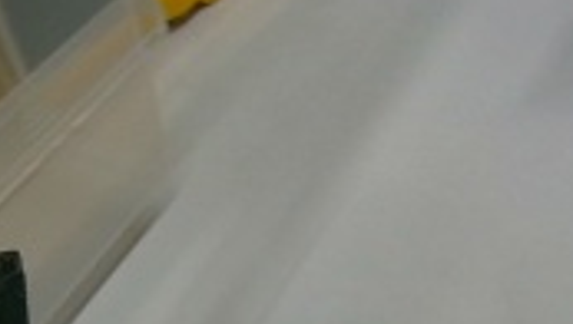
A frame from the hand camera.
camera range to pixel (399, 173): 31 centimeters.
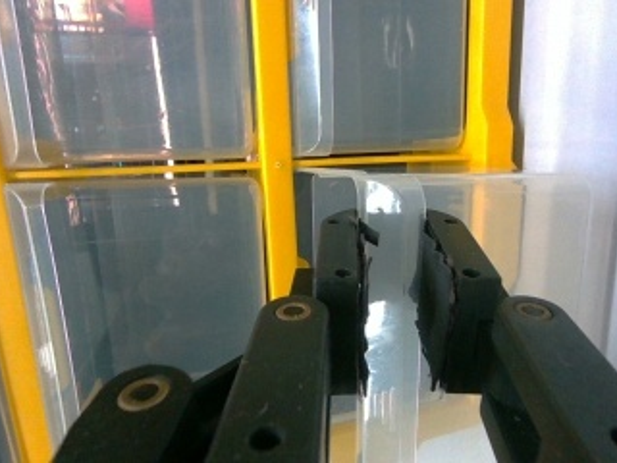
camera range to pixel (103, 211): 16 centimeters.
